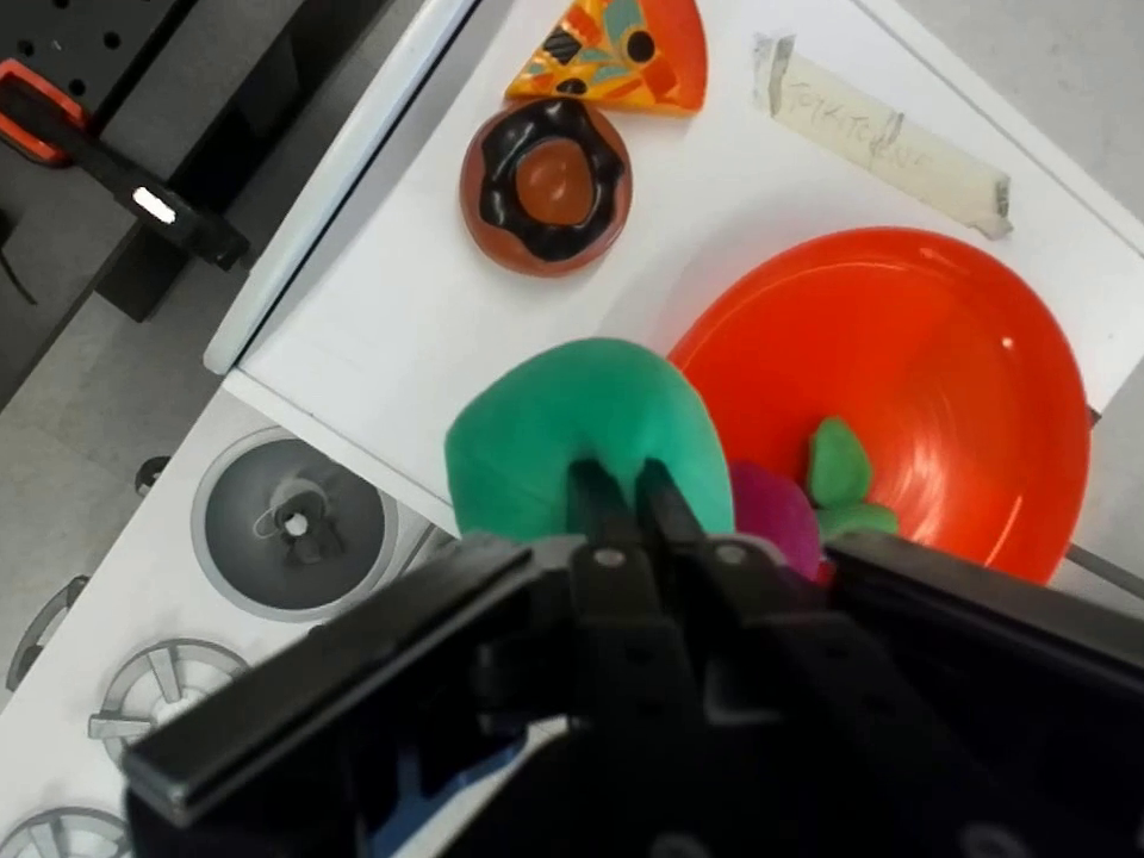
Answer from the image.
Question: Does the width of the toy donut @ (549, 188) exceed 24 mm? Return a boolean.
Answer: true

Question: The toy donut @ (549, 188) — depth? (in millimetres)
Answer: about 292 mm

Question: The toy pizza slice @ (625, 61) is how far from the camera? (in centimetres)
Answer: about 29.5 cm

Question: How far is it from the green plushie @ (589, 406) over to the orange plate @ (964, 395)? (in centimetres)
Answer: about 24.4 cm

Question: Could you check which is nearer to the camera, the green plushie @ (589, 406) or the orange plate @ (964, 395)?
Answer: the green plushie

